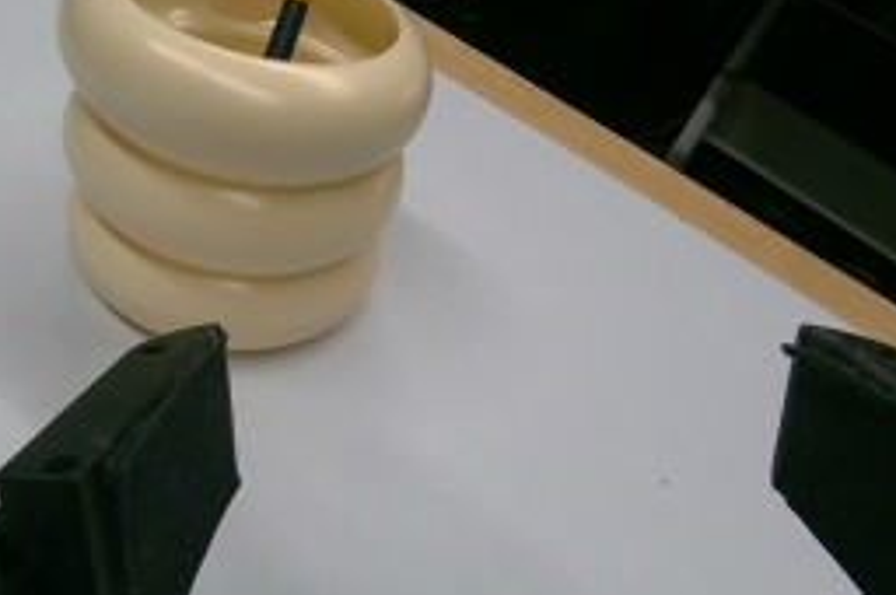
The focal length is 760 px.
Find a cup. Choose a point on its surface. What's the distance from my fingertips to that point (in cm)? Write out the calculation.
Where the fingertips would meet: pixel (499, 387), depth ≈ 11.2 cm
Cup: pixel (232, 145), depth ≈ 18.9 cm
Ahead = object depth - fingertip depth = 18.9 - 11.2 = 7.7 cm
Right of the fingertips ≈ -6.0 cm
Down from the fingertips ≈ -5.6 cm
Straight-line distance = sqrt(ahead^2 + right^2 + down^2) = sqrt(7.7^2 + (-6.0)^2 + (-5.6)^2) = 11.3 cm
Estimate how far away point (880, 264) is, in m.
1.855
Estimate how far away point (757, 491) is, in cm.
27.6
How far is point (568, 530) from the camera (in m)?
0.239
